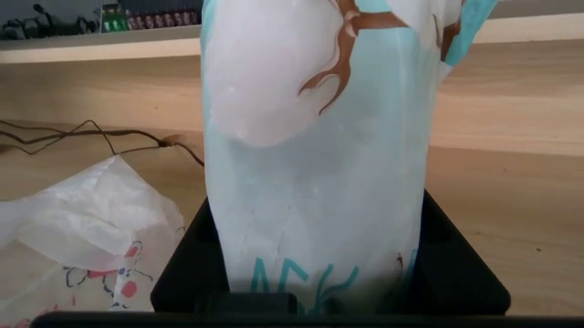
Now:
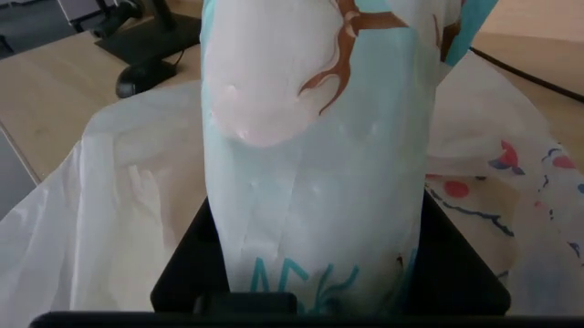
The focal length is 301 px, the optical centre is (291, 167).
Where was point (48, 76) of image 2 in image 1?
out of view
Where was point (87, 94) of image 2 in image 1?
out of view
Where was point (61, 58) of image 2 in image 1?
out of view
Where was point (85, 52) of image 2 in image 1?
out of view
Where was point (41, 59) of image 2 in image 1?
out of view
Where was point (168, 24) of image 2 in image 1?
out of view
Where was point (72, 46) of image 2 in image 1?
out of view
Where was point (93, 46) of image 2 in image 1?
out of view
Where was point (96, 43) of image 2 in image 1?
out of view
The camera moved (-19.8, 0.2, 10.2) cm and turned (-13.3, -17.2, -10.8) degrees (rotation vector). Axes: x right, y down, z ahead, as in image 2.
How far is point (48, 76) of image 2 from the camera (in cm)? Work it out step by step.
In image 1: out of view, so can't triangulate
Depth ≈ 46.2 cm
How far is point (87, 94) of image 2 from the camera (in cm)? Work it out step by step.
In image 1: out of view, so can't triangulate
Depth ≈ 39.4 cm
